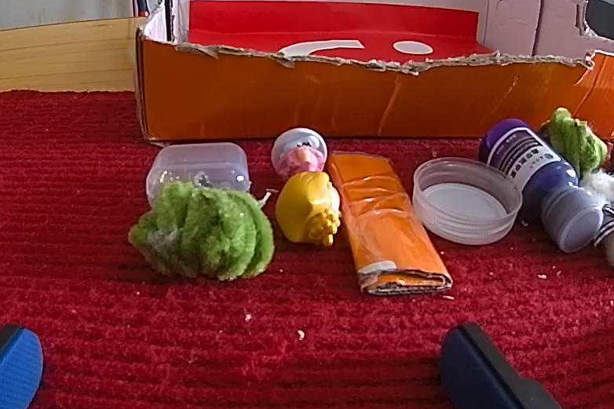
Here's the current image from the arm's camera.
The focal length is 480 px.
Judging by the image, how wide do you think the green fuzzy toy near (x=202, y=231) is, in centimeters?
2.6 centimeters
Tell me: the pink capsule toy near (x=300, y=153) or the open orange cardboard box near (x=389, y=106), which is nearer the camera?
the pink capsule toy
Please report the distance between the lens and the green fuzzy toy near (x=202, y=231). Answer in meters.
0.124 meters
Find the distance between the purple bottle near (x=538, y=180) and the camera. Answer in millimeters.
147 millimeters
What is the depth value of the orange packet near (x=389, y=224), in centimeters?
14.6 centimeters
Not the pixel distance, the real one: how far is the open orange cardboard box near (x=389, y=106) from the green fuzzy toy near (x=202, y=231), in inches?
4.5 inches
